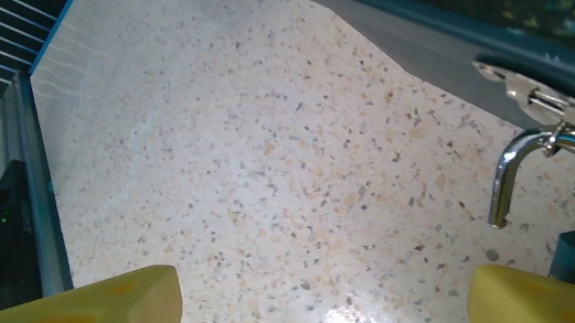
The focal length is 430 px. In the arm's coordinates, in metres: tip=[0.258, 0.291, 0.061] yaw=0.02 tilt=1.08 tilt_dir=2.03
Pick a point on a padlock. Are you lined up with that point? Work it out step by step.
Padlock: at (564, 201)
Going straight down, the gripper lands at: (432, 302)
Error right in the image ≈ 0.042 m
Error up in the image ≈ 0.023 m
Image right, in the arm's axes = (cos(yaw), sin(yaw)) = (cos(0.02), sin(0.02)) = (1.000, 0.020)
Image up, in the arm's axes = (-sin(yaw), cos(yaw)) = (-0.020, 1.000)
Move = error right × image right + error up × image up = 0.042 × (1.000, 0.020) + 0.023 × (-0.020, 1.000) = (0.042, 0.024) m
Target = tip + move = (0.258, 0.291) + (0.042, 0.024) = (0.300, 0.315) m
Distance to move = √(0.042² + 0.024²) = 0.048 m
Lined up (within 0.02 m)? 0.048 ≥ 0.02, so no
